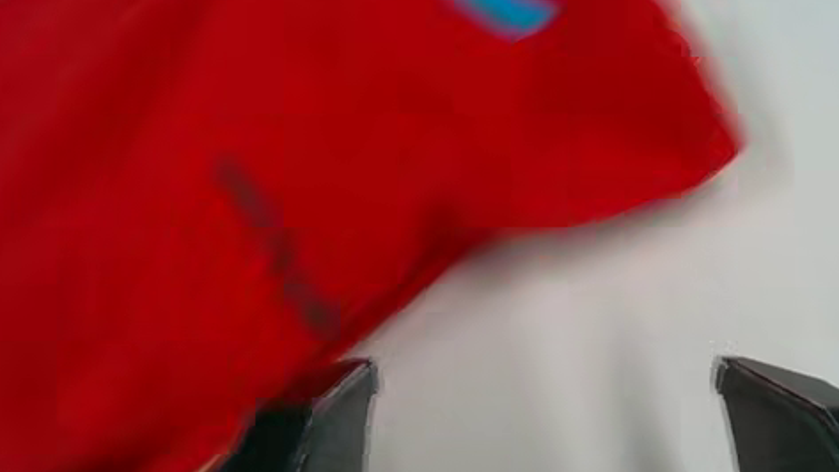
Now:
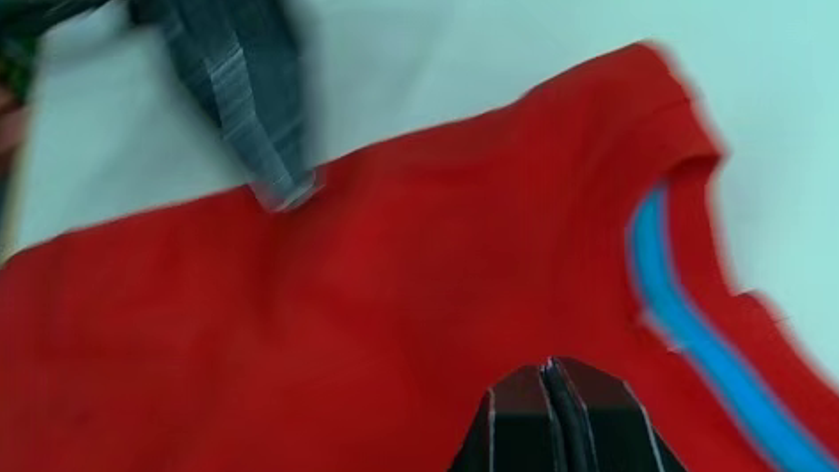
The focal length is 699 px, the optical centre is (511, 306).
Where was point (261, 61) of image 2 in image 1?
out of view
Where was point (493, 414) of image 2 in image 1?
on the gripper
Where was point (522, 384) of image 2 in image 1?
on the gripper
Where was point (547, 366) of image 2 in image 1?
on the gripper
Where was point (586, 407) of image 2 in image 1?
on the gripper
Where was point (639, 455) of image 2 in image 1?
on the gripper
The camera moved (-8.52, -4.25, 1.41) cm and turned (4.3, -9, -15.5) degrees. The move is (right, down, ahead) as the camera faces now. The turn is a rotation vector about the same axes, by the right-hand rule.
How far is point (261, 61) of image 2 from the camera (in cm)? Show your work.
Same point in image 1: out of view, so can't triangulate
Depth: about 15.7 cm
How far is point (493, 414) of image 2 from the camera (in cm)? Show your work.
Same point in image 1: it moves with the camera, so can't triangulate
Depth: about 7.5 cm
